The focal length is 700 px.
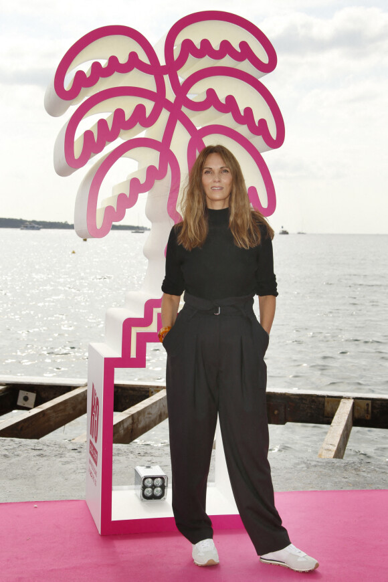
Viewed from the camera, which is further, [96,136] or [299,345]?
[299,345]

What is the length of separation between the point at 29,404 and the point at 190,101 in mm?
4190

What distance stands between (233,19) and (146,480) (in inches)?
94.7

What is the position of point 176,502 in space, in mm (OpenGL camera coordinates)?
(-78, -924, -3045)

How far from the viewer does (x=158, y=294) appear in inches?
142

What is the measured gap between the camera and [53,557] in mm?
2973

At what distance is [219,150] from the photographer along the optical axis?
3.00 m

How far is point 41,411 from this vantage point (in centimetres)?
575

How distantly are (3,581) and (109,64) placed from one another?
2.35 m

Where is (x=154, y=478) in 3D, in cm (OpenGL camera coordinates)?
(-20, -96, -356)

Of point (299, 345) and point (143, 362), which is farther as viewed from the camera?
point (299, 345)

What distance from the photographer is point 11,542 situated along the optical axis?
3121mm

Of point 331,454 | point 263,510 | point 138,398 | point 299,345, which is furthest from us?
point 299,345

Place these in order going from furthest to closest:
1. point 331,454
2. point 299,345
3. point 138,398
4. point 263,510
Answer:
1. point 299,345
2. point 138,398
3. point 331,454
4. point 263,510

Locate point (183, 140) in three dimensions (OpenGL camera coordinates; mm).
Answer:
(-54, 786, -3621)

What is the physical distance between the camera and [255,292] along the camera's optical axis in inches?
122

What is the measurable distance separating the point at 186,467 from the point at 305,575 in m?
0.65

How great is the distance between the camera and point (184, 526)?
3010 millimetres

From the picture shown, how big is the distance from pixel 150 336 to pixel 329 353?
13.4 m

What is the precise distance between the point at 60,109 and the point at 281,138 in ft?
3.79

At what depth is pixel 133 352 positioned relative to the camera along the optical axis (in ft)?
11.3

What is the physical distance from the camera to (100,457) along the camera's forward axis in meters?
3.40

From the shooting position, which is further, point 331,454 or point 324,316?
point 324,316
